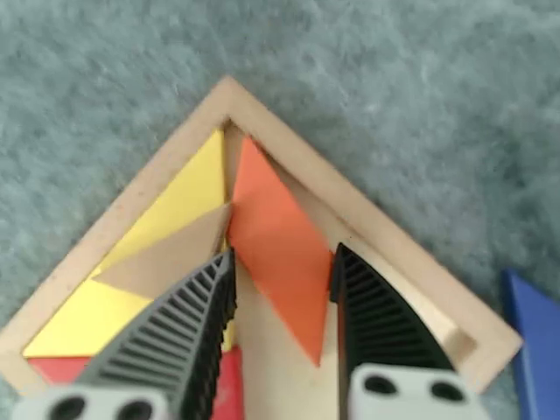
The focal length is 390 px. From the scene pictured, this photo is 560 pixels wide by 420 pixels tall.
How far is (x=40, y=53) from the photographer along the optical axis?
0.463 feet

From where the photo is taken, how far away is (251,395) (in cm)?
13.2

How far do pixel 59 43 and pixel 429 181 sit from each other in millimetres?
137

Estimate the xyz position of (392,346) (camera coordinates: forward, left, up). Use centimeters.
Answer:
(8.6, -2.5, -2.9)

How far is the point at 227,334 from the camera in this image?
0.13 meters

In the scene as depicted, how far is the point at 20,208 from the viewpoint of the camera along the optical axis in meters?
0.14

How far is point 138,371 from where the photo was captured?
0.260ft

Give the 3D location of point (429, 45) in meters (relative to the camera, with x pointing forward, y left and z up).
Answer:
(0.132, -0.050, 0.055)

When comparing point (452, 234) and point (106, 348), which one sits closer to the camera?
point (106, 348)

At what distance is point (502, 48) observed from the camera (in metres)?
0.13

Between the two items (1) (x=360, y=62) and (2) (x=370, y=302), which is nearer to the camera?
(2) (x=370, y=302)

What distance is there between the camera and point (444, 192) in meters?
0.13

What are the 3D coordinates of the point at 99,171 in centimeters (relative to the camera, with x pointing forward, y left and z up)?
(14.0, 6.3, 1.4)

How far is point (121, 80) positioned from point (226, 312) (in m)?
0.09

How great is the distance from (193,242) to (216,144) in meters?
0.03

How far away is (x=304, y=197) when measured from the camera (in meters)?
0.13

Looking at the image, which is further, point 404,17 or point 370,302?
point 404,17

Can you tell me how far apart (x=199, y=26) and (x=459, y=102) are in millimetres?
91

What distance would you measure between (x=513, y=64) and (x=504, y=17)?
16 millimetres

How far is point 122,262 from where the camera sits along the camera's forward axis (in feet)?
0.42

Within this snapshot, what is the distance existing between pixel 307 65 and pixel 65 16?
88 millimetres
